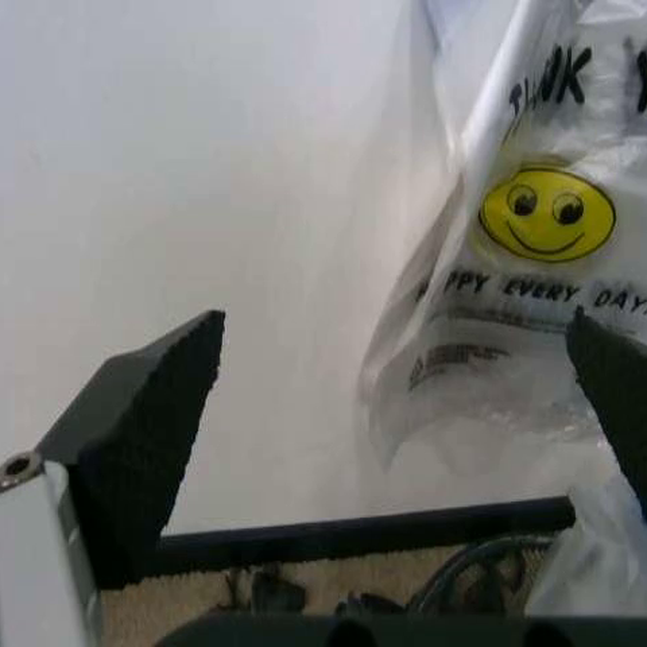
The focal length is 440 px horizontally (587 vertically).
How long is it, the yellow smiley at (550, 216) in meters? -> 0.10 meters.
